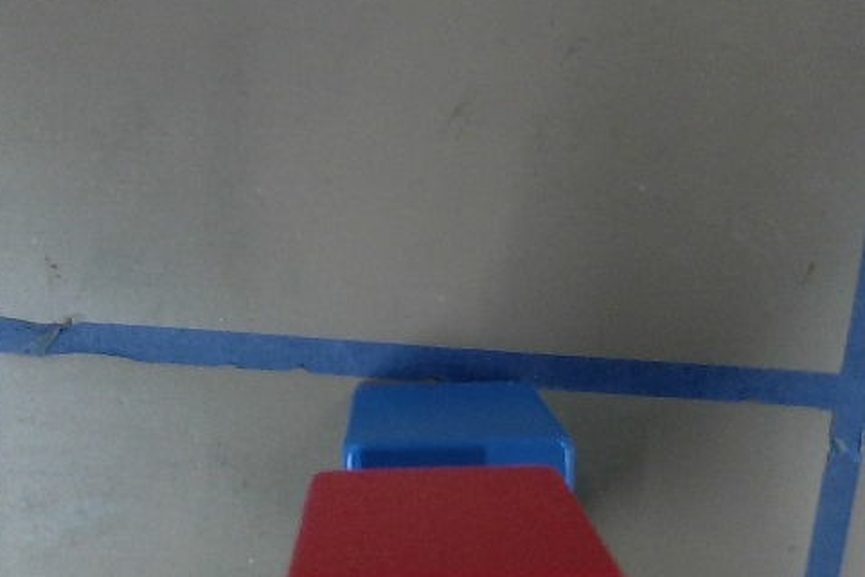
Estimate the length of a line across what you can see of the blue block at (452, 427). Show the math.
Actual size ≈ 5.1 cm
Endpoints: (350, 418), (570, 438)
Apparent size = √((570 - 350)² + (438 - 418)²) = 221 px
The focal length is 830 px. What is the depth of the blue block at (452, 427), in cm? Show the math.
Depth = focal length × actual size / apparent size = 830 × 5.1 / 221 = 19.2 cm
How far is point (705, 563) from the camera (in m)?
0.235
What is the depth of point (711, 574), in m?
0.236
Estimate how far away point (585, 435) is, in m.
0.228
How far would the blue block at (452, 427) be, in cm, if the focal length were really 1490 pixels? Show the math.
Depth = focal length × actual size / apparent size = 1490 × 5.1 / 221 = 34.4 cm
